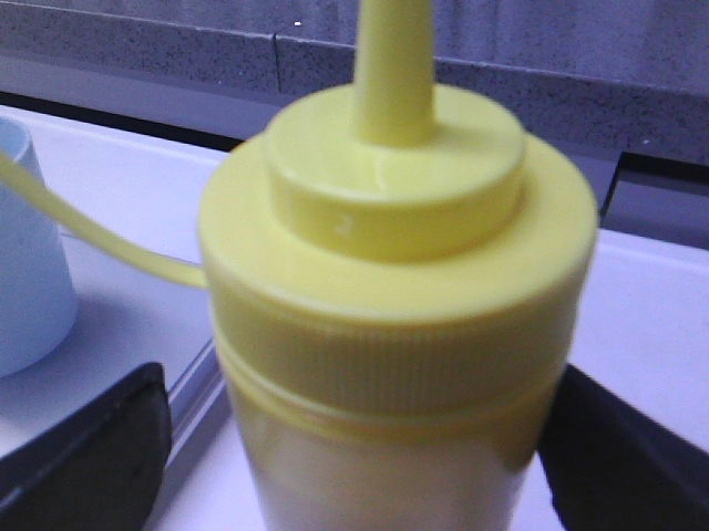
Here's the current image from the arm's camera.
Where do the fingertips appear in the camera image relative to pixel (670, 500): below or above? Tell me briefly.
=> In the camera image, the fingertips are above pixel (670, 500).
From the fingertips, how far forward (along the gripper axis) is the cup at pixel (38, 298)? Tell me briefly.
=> 8.6 centimeters more.
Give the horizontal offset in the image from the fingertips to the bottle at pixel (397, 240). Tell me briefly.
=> 0.3 centimeters to the right, more or less.
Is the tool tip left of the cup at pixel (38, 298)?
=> Nope.
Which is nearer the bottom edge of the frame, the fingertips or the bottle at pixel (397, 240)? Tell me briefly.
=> The fingertips are closer to the bottom edge than the bottle at pixel (397, 240).
